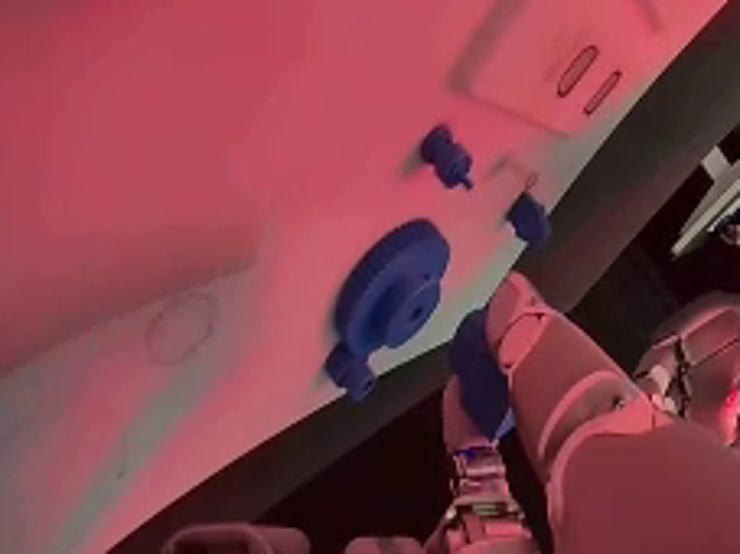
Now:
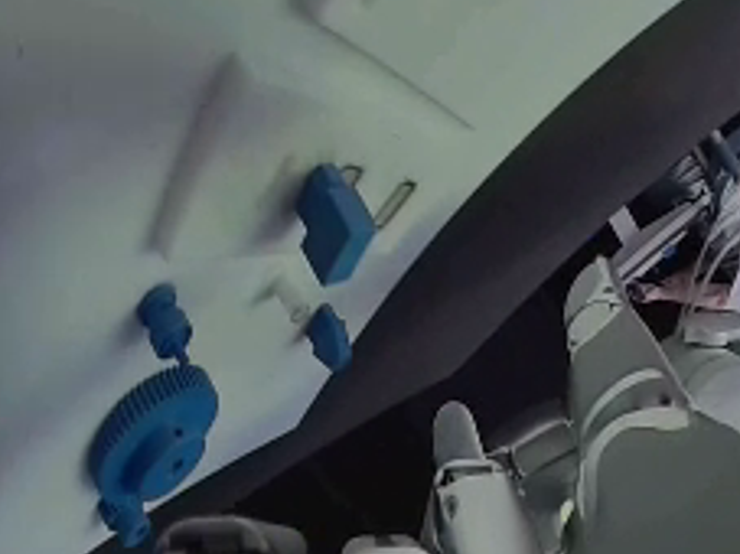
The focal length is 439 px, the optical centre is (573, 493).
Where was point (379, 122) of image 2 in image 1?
[615, 14]
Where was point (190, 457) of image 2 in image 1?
[428, 305]
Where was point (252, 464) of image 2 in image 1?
[423, 367]
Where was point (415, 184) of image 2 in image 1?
[620, 75]
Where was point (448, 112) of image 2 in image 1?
[652, 15]
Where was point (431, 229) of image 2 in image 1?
[609, 129]
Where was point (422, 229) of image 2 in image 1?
[604, 126]
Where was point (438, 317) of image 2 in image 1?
[584, 231]
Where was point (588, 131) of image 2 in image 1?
[725, 47]
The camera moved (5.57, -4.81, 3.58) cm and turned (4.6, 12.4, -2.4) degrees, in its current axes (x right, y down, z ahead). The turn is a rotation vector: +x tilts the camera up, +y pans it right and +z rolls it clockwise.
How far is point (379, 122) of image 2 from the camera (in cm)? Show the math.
Match in image 1: (615, 14)
Lens distortion: too large to triangulate
Estimated depth ≈ 11.7 cm
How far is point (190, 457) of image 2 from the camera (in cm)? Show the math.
Match in image 1: (428, 305)
Lens distortion: too large to triangulate
Estimated depth ≈ 14.5 cm
